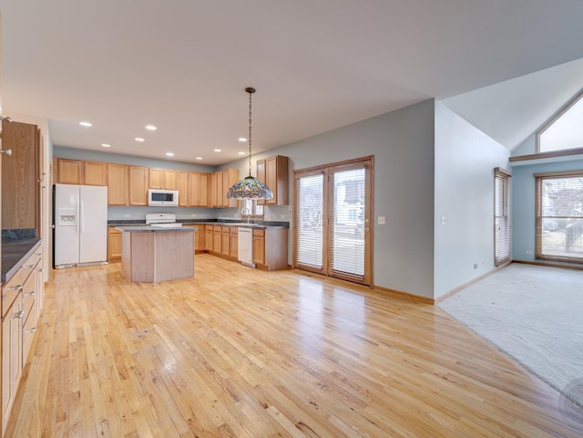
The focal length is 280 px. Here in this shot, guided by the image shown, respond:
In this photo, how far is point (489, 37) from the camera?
2.43 metres

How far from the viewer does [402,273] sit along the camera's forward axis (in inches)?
159

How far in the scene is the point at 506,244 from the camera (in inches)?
258

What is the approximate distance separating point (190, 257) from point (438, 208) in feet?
13.9

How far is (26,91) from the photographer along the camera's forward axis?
3.50 m

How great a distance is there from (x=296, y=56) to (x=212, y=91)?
1.29 m

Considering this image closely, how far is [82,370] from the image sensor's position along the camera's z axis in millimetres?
2146

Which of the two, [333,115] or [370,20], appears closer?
[370,20]

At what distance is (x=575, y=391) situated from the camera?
6.37 ft

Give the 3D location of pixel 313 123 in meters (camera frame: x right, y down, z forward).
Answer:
(0.38, -1.63, 4.75)

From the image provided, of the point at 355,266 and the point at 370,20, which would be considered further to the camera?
the point at 355,266

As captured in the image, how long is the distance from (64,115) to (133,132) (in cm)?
107

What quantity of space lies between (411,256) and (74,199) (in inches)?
263

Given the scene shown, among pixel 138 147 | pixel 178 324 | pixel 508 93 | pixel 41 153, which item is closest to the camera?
pixel 178 324

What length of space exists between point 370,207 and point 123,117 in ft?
13.8

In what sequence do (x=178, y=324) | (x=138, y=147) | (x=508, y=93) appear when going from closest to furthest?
(x=178, y=324) < (x=508, y=93) < (x=138, y=147)

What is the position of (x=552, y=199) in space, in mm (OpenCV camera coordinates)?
(6115, -459, 6488)

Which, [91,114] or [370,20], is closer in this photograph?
[370,20]

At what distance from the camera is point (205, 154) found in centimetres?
720

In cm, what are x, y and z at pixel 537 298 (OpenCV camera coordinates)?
(354, 115, 398)

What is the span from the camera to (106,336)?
8.91 feet

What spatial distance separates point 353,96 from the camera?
3.63 m

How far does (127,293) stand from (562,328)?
5.47 metres
